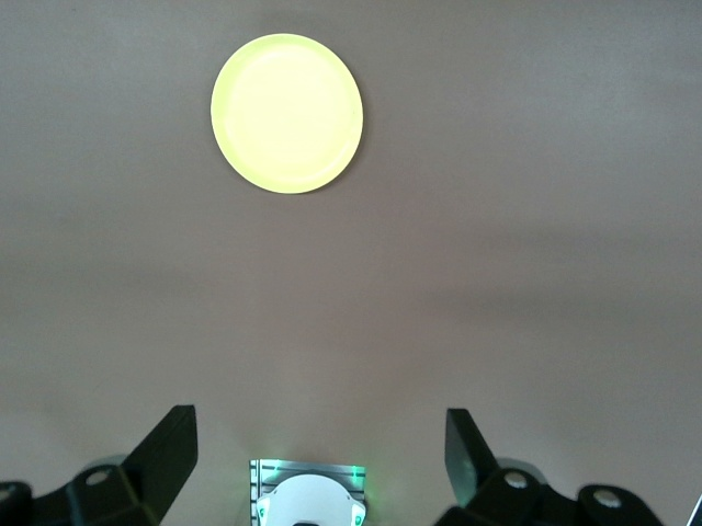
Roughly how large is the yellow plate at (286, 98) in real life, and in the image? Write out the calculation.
Real span ≈ 18.6 cm
Opposite edges: (286, 34), (286, 193)
Span in pixels = 193 − 34 = 159 px
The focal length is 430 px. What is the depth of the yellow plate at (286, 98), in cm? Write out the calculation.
Depth = focal length × real span / span in pixels = 430 × 18.6 / 159 = 50.3 cm
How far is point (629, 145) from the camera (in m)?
0.531
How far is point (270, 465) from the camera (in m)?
0.711
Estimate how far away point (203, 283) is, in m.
0.605
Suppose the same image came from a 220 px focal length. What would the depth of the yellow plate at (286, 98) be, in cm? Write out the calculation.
Depth = focal length × real span / span in pixels = 220 × 18.6 / 159 = 25.7 cm
